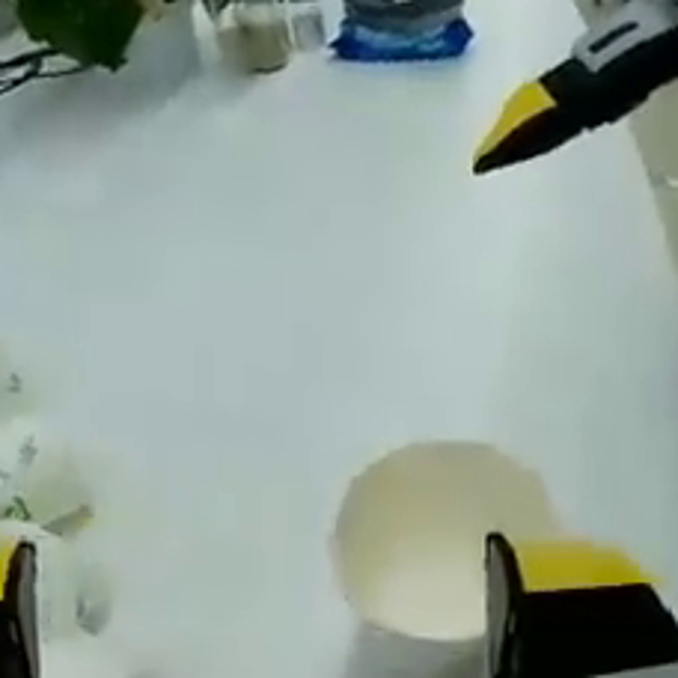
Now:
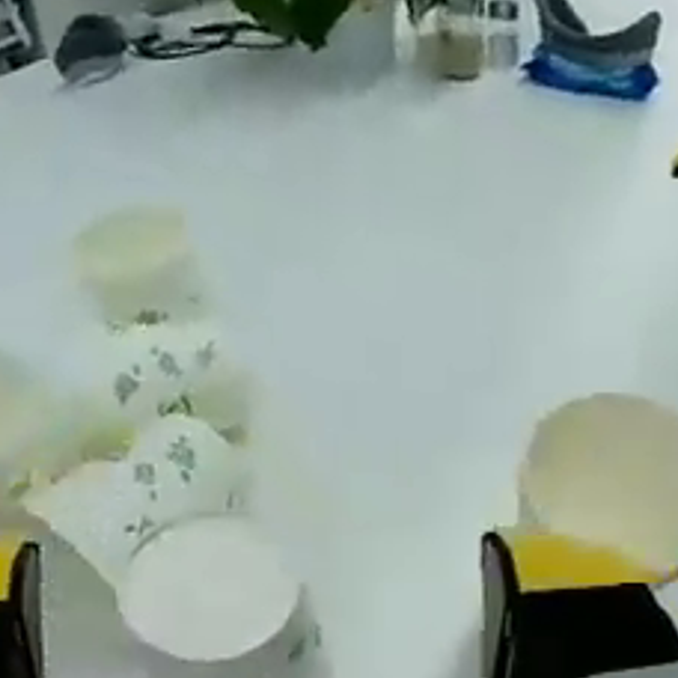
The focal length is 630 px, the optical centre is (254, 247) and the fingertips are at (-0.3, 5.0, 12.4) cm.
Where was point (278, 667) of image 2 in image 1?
out of view
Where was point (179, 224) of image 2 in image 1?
out of view
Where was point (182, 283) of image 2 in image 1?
out of view
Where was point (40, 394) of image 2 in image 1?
out of view
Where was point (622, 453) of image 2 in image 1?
[443, 505]
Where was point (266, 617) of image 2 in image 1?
out of view
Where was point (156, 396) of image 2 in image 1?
out of view
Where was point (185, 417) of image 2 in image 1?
[21, 521]
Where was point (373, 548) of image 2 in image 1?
[230, 611]
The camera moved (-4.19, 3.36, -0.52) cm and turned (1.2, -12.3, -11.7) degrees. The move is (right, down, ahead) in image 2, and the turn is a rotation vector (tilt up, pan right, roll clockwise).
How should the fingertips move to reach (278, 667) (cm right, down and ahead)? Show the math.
In image 1: out of view, so can't triangulate
Depth ≈ 15.0 cm
Right of the camera ≈ 0.7 cm
Down from the camera ≈ 12.0 cm
From the fingertips = (right, down, depth) - fingertips = (0.7, 12.0, 15.0) - (-0.3, 5.0, 12.4) = (1.0, 7.0, 2.6) cm
Between the fingers? no
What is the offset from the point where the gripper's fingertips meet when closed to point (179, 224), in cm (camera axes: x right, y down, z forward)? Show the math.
In image 1: out of view, so can't triangulate
Depth ≈ 34.8 cm
Right of the camera = (x - centre x) · depth / focal length = (179 - 254) · 34.8 / 630 = -4.1 cm
Down from the camera = (y - centre y) · depth / focal length = (224 - 247) · 34.8 / 630 = -1.3 cm
From the fingertips = (right, down, depth) - fingertips = (-4.1, -1.3, 34.8) - (-0.3, 5.0, 12.4) = (-3.8, -6.3, 22.4) cm
Between the fingers? no
